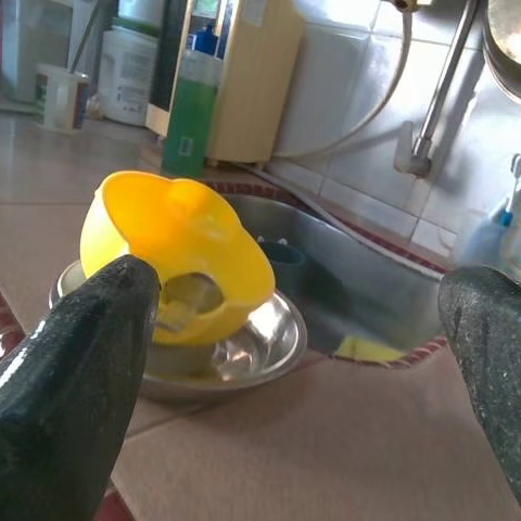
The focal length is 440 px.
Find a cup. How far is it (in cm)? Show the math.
Location: (61, 89)
Edges: (54, 131), (64, 68)
Apparent size = sqrt((64 - 54)^2 + (131 - 68)^2) = 64 px
Real size ≈ 9.6 cm
Depth = focal length * real size / apparent size = 440 * 9.6 / 64 = 66.0 cm
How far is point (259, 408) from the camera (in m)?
0.24
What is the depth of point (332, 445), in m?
0.23
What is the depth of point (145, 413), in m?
0.21
